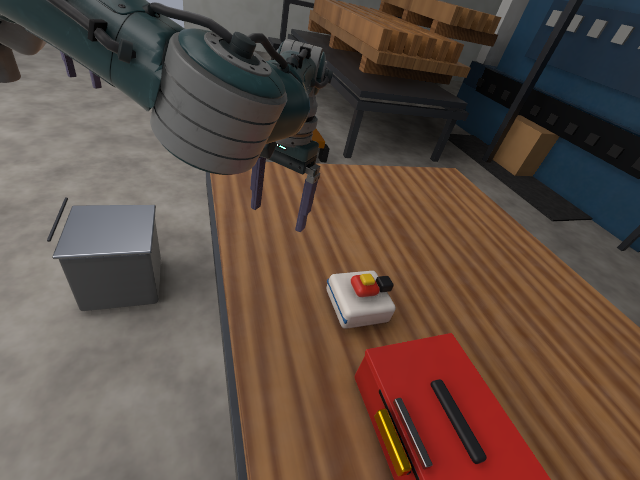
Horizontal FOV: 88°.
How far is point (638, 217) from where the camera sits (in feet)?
10.192

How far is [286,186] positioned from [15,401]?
130.3cm

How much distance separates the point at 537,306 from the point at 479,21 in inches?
154.91

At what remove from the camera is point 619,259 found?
2.958 metres

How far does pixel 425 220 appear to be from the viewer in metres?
1.201

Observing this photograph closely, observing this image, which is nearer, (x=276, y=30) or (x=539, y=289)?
(x=539, y=289)

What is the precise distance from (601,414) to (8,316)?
2.156 metres

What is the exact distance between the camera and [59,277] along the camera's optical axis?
5.564 ft

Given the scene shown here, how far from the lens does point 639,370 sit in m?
0.847

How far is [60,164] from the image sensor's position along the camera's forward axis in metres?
2.419

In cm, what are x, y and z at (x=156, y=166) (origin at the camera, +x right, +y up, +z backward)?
(-130.3, 58.6, -264.5)

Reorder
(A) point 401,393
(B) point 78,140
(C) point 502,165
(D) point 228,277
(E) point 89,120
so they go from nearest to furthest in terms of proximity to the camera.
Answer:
(A) point 401,393 < (D) point 228,277 < (B) point 78,140 < (E) point 89,120 < (C) point 502,165

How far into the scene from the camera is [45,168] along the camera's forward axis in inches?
92.52

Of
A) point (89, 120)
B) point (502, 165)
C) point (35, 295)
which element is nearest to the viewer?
point (35, 295)

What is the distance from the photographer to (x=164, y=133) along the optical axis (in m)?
0.224

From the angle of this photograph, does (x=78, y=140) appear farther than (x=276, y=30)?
No

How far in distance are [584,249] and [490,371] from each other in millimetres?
2981

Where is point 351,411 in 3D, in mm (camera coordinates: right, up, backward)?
(59, -323, -625)

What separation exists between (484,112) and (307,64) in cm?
515.6

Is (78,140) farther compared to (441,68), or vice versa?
(441,68)

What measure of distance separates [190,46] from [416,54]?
3697 mm

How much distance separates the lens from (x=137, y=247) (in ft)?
4.754

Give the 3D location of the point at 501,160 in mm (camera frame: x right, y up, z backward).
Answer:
(2248, 984, -4108)
